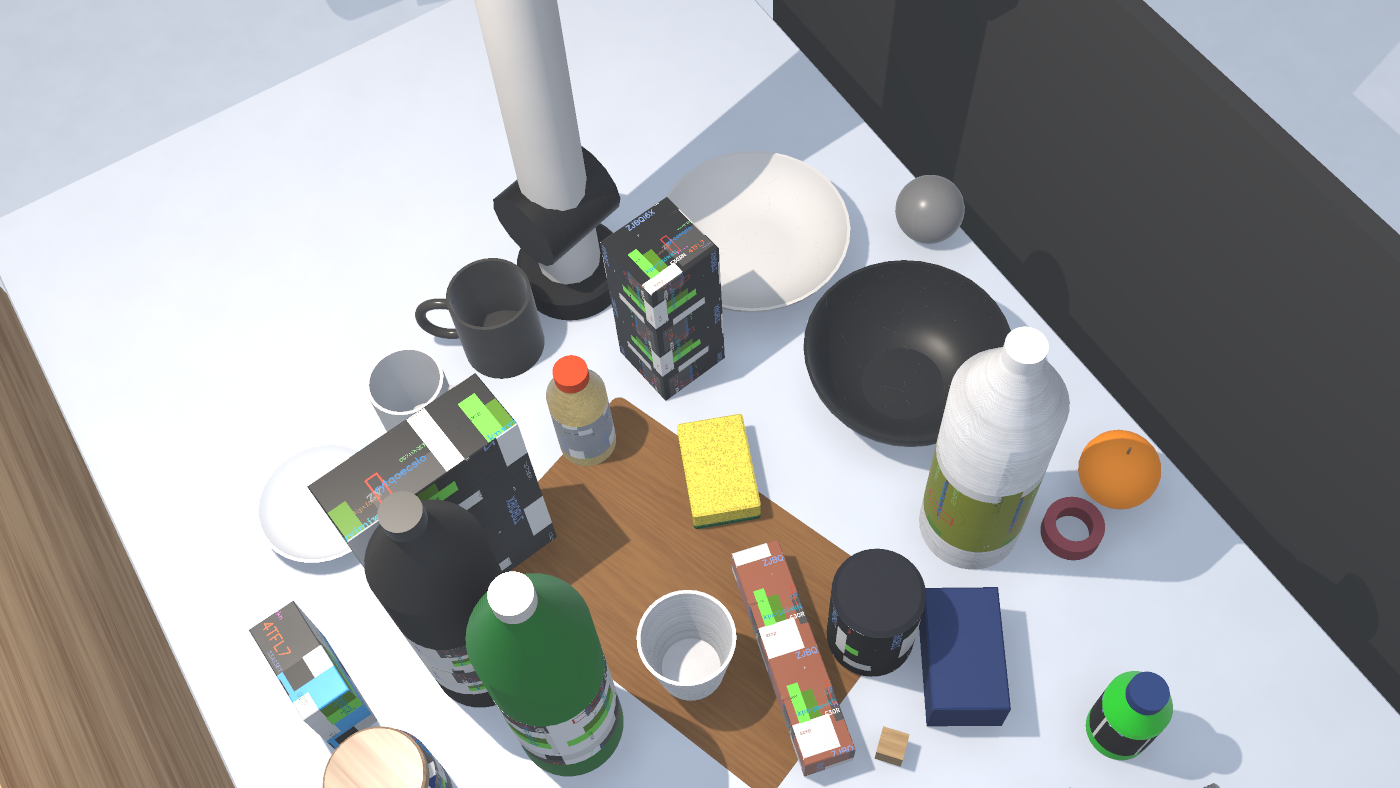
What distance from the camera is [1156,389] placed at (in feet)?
5.021

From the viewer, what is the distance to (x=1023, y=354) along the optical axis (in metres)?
0.952

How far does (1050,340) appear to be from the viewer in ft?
4.309

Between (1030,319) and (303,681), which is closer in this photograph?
(303,681)

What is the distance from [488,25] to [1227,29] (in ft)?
5.875

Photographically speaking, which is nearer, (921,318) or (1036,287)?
(921,318)

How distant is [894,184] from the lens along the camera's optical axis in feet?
4.618

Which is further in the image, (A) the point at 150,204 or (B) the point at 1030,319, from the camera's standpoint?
(A) the point at 150,204

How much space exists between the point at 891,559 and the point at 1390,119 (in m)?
1.669

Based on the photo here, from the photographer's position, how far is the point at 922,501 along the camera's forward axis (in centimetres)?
121.4

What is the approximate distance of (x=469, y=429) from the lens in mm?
1042

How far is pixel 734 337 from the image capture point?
133.0 centimetres

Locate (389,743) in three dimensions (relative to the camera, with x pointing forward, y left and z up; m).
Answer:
(1.061, 0.238, -0.267)

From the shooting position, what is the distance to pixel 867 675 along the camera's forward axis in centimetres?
116.0

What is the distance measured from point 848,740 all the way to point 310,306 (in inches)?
26.49

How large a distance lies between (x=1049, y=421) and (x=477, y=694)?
50.8cm

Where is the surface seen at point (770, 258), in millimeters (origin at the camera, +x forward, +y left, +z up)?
(1366, -69, 134)
